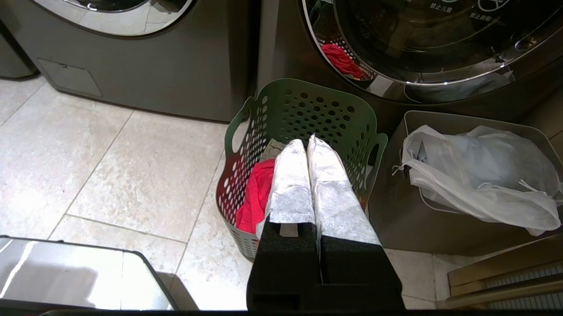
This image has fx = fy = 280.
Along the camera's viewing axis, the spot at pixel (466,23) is 52.1 cm out.
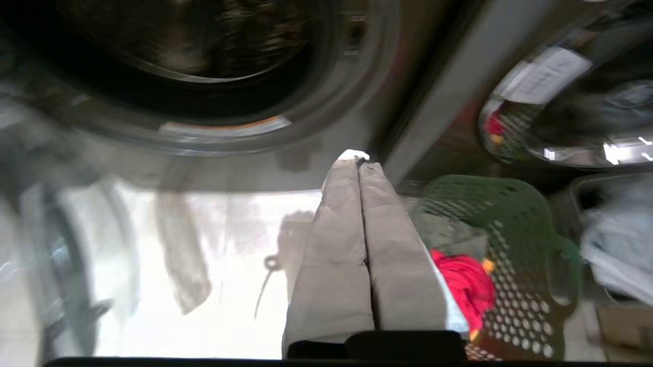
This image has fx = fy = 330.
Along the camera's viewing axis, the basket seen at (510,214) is 76.1 cm out.
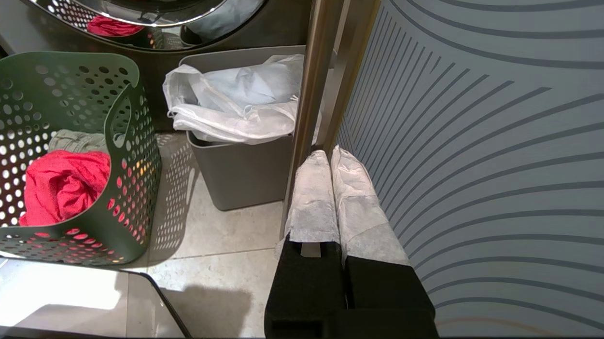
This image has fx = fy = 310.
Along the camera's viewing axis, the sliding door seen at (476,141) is 21.7 cm out.
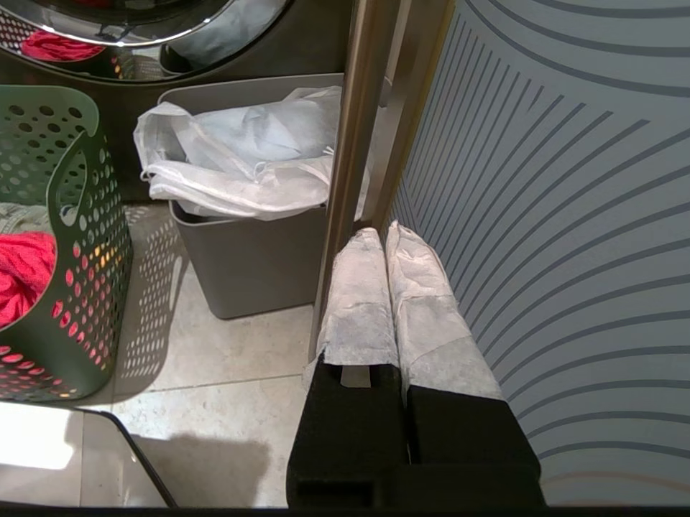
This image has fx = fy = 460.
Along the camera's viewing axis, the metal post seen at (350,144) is 31.6 cm out.
